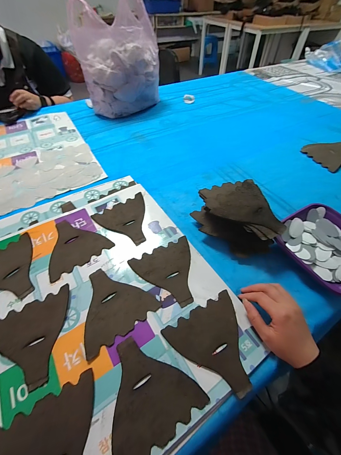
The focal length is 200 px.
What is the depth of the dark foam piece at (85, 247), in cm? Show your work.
Edges: (50, 281), (114, 243)
Actual size ≈ 16.3 cm
Size in the image = √((114 - 50)² + (281 - 243)²) = 74 px
Distance from the camera = focal length · actual size / size in the image = 200 · 16.3 / 74 = 44.1 cm
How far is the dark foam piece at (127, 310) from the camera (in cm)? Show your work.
Edges: (95, 271), (94, 359)
Actual size ≈ 15.8 cm
Size in the image = √((95 - 94)² + (359 - 271)²) = 88 px
Distance from the camera = focal length · actual size / size in the image = 200 · 15.8 / 88 = 35.9 cm
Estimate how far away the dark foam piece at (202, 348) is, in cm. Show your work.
Edges: (192, 309), (246, 393)
Actual size ≈ 15.9 cm
Size in the image = √((246 - 192)² + (393 - 309)²) = 100 px
Distance from the camera = focal length · actual size / size in the image = 200 · 15.9 / 100 = 31.8 cm
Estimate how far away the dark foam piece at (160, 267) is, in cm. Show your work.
Edges: (156, 248), (183, 307)
Actual size ≈ 12.9 cm
Size in the image = √((183 - 156)² + (307 - 248)²) = 65 px
Distance from the camera = focal length · actual size / size in the image = 200 · 12.9 / 65 = 39.7 cm
